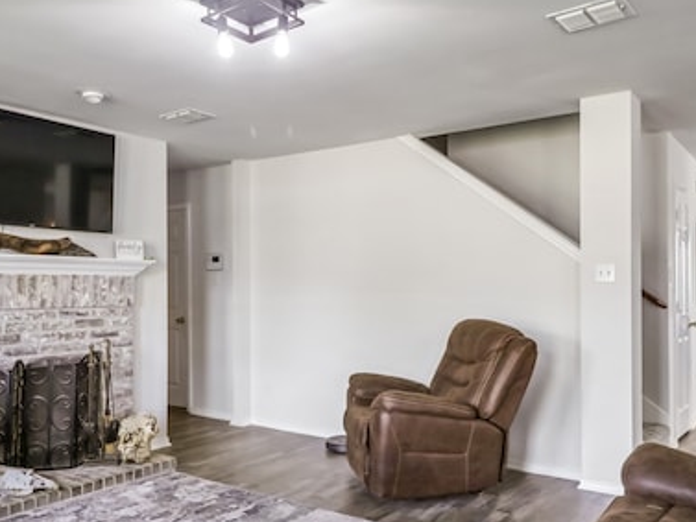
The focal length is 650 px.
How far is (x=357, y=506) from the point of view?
11.3 feet

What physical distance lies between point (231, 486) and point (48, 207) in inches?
80.7

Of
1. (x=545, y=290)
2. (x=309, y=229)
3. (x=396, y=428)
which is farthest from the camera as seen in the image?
(x=309, y=229)

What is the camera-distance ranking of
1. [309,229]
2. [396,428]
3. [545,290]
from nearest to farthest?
[396,428]
[545,290]
[309,229]

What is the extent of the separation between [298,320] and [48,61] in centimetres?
287

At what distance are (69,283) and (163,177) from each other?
115 cm

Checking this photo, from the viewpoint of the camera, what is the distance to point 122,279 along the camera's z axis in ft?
14.6

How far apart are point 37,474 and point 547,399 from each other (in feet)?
10.4

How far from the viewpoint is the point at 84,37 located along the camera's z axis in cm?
285

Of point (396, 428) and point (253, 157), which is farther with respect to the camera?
point (253, 157)

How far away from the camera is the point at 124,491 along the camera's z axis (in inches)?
144

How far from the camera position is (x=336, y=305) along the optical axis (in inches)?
204

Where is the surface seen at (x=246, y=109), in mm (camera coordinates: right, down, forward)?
(-631, -928, 4027)

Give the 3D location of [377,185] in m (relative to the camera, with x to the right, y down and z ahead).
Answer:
(0.22, -0.57, 4.99)

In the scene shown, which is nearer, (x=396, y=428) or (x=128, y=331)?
(x=396, y=428)

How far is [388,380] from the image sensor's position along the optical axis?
431 cm

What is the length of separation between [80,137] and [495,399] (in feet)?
10.1

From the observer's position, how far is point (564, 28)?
9.33 feet

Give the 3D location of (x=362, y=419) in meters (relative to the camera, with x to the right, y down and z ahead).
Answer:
(0.08, 0.91, 3.68)

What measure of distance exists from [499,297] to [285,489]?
6.26ft

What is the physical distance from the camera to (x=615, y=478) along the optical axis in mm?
3764

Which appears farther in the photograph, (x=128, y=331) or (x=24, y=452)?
(x=128, y=331)

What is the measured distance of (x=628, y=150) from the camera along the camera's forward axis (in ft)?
12.3
